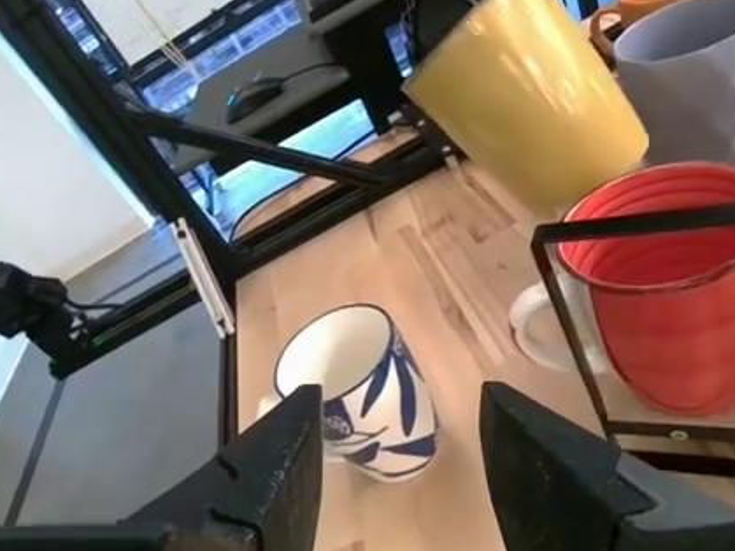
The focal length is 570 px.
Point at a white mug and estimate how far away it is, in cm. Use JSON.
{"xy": [358, 406], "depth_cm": 33.1}
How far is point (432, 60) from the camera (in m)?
0.296
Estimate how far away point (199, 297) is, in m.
0.729
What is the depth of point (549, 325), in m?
0.276
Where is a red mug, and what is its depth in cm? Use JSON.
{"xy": [674, 292], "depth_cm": 21.6}
